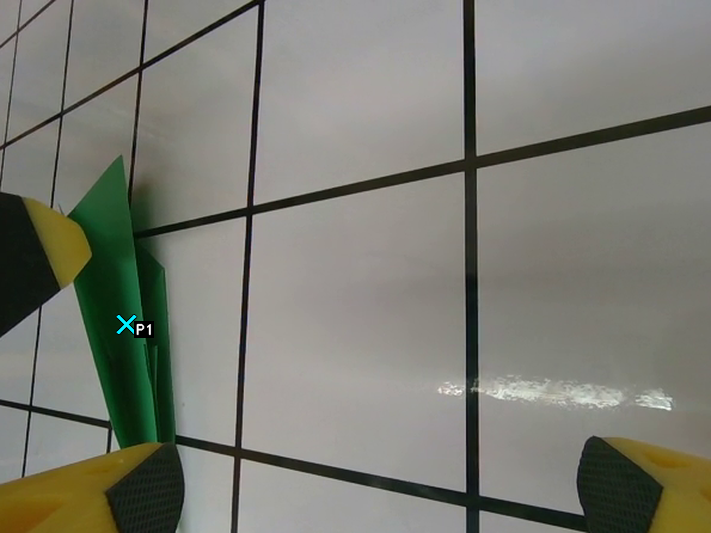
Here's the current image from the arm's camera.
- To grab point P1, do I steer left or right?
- left
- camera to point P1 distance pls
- 232 millimetres
